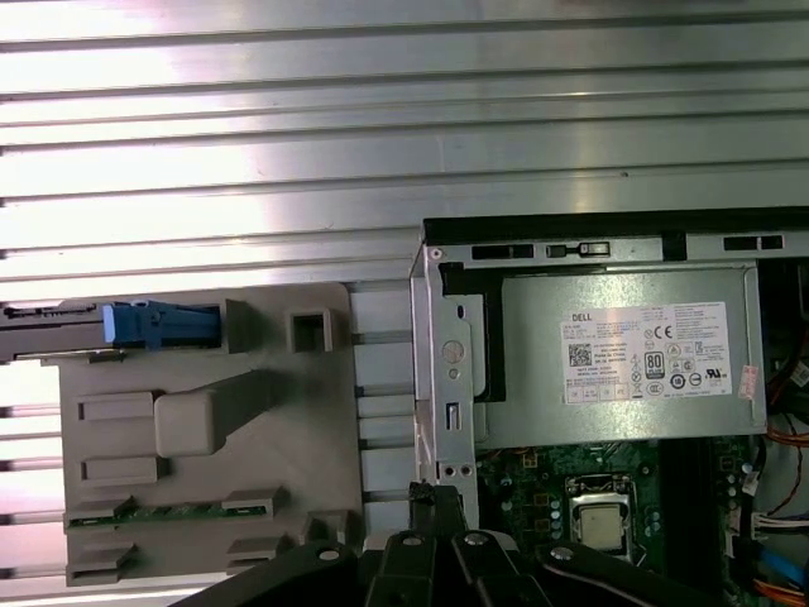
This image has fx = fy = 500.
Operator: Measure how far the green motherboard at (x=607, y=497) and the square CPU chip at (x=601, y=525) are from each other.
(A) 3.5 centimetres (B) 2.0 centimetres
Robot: B
